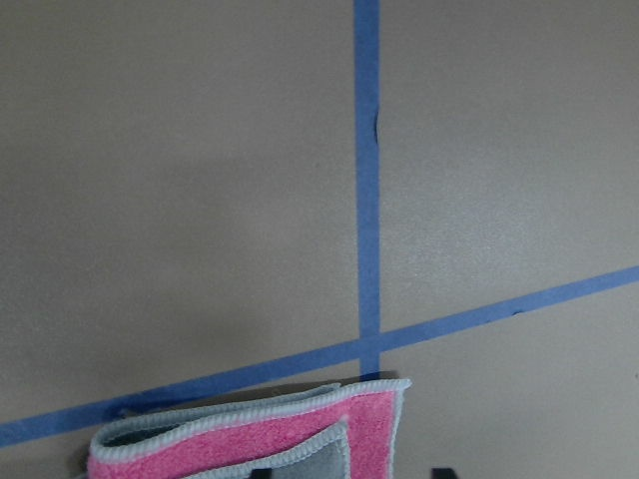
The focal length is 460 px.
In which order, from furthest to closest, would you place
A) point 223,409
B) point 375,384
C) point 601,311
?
1. point 601,311
2. point 375,384
3. point 223,409

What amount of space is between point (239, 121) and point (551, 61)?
140 mm

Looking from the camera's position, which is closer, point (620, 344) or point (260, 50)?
point (260, 50)

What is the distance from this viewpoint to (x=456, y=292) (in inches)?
8.63

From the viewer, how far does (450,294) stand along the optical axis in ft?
0.715

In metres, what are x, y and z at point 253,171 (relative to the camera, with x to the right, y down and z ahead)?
(-0.024, -0.026, 0.169)

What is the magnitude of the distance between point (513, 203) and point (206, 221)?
0.140 m

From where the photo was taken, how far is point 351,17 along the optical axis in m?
0.166

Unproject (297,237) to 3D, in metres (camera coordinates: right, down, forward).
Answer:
(-0.009, -0.002, 0.182)

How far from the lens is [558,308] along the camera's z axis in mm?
247

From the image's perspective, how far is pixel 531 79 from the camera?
20.0 cm

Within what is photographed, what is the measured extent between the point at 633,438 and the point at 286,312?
27.5cm

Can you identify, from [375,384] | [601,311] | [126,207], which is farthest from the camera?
[601,311]

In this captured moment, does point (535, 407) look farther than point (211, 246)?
Yes

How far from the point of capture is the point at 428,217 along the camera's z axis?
0.201 m

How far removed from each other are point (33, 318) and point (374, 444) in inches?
6.21

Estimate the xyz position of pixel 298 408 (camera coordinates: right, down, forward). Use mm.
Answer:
(-9, 72, 199)

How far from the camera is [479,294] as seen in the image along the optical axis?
0.737 feet

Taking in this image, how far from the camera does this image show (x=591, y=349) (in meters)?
0.267

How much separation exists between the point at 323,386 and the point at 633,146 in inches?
7.67

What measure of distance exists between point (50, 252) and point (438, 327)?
0.165 metres

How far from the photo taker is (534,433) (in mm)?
270

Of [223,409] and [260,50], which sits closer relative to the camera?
[260,50]
